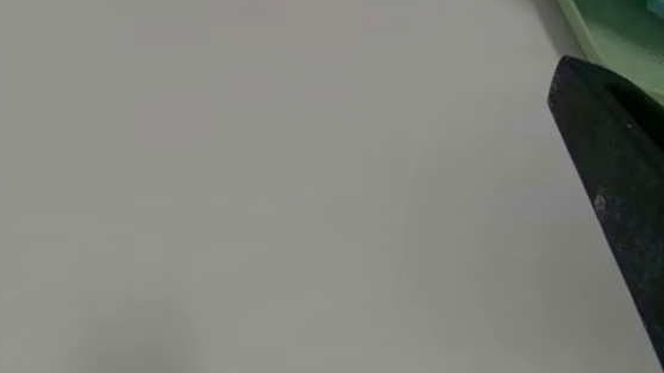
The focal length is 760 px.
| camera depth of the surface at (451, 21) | 386 mm |
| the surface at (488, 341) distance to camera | 295 mm |
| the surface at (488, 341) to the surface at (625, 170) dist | 193 mm |
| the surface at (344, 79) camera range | 361 mm |
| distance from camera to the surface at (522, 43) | 380 mm |
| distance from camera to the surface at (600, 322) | 303 mm |
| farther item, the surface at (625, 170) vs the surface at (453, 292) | the surface at (453, 292) |
